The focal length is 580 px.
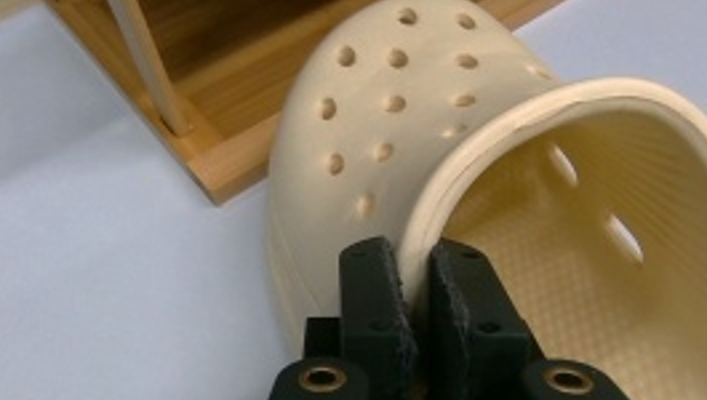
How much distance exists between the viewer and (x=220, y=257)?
21.8 cm

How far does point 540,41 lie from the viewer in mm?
287

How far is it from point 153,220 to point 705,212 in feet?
0.625

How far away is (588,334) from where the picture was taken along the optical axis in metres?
0.184

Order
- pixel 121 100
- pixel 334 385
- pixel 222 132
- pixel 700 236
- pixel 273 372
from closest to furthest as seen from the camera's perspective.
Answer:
pixel 334 385, pixel 700 236, pixel 273 372, pixel 222 132, pixel 121 100

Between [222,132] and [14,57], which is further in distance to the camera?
[14,57]

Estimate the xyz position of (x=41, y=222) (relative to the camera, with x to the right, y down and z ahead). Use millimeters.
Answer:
(-127, 10, 235)

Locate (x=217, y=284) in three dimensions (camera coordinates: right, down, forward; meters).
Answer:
(-0.050, 0.031, 0.211)

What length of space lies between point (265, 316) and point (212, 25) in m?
0.171

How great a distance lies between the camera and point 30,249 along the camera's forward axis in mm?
227

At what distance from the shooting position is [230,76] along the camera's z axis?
0.278 meters

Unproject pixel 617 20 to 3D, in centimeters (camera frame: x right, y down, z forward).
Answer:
(13.1, -8.9, 29.4)

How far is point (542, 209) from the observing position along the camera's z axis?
20.3 cm

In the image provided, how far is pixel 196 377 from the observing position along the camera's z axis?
7.43 inches

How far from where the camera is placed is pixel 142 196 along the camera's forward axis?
239 mm

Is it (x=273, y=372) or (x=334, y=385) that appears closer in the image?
(x=334, y=385)

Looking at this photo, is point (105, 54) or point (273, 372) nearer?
point (273, 372)

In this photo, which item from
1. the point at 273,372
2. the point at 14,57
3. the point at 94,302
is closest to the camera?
the point at 273,372

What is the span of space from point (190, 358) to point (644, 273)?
0.494ft

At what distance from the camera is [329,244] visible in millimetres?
165

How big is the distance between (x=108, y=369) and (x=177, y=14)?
19.5 cm

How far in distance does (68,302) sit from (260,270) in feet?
0.234

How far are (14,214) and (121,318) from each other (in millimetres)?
75
